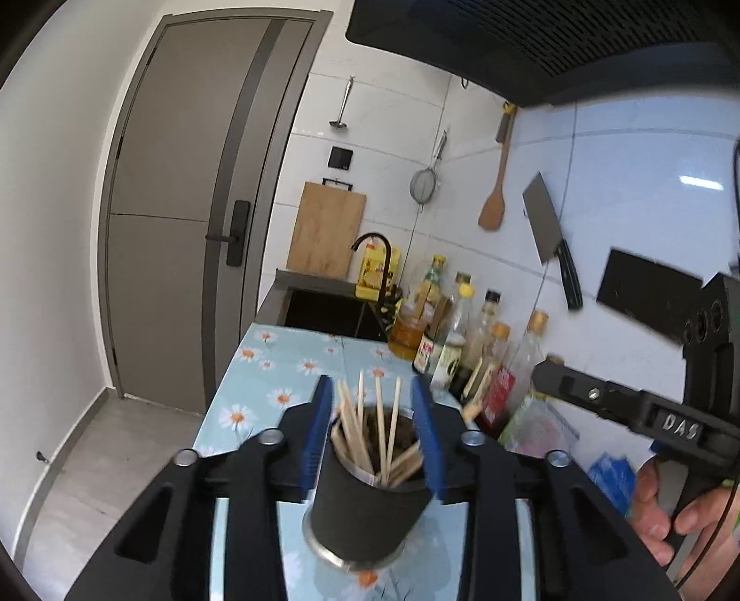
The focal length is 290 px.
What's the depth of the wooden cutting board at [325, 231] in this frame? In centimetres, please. 115.2 cm.
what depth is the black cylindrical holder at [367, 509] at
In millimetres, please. 177 mm.
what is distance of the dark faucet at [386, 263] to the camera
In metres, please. 1.093 m.
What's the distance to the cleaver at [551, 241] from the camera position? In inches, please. 17.8 in.
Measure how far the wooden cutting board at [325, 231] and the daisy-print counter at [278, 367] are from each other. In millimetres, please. 717 mm.
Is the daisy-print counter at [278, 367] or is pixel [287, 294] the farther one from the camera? Pixel [287, 294].
